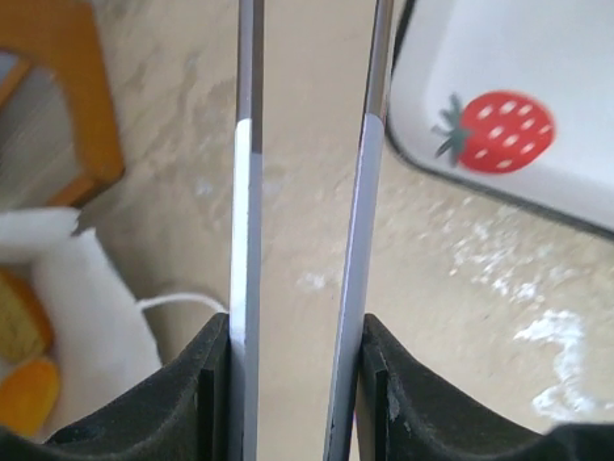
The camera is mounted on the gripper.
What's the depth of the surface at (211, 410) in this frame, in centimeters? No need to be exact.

10 cm

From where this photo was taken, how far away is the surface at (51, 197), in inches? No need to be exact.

23 in

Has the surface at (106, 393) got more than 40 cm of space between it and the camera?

Yes

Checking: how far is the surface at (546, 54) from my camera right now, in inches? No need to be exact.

11 in

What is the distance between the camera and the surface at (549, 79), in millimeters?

286 mm

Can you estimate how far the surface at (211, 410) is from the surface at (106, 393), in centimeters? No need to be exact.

50 cm

